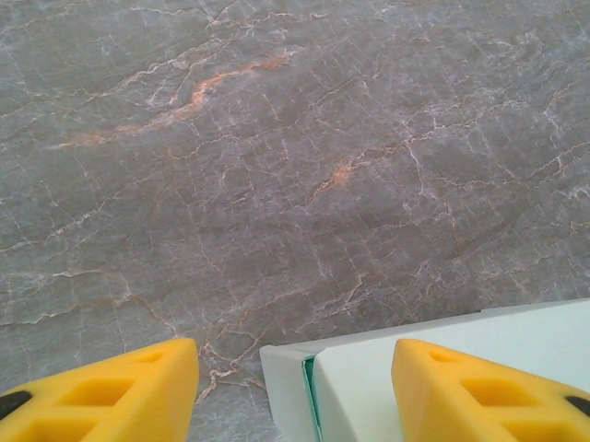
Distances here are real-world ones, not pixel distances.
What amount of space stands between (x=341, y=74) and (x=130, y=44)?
0.155m

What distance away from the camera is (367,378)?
0.117 meters

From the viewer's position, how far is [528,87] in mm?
322

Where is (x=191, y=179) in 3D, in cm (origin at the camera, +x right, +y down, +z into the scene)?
(-6.3, -2.7, 23.2)

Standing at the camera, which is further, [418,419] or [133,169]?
[133,169]

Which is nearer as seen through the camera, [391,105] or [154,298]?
[154,298]

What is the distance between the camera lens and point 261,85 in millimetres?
264

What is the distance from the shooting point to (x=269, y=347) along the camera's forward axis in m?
0.201

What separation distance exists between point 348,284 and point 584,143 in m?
0.260

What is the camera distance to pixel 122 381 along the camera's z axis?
71 mm

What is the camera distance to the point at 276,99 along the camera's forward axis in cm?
26.3

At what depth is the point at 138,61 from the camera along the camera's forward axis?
0.249 m

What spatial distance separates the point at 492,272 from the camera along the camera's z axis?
257 mm

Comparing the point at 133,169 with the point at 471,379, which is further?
the point at 133,169

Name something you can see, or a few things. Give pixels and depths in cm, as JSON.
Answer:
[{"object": "paper box", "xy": [364, 382], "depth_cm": 11.6}]

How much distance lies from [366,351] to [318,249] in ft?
0.375

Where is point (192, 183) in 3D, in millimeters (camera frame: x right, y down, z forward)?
(-63, -24, 231)

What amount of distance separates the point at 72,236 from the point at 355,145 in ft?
0.634
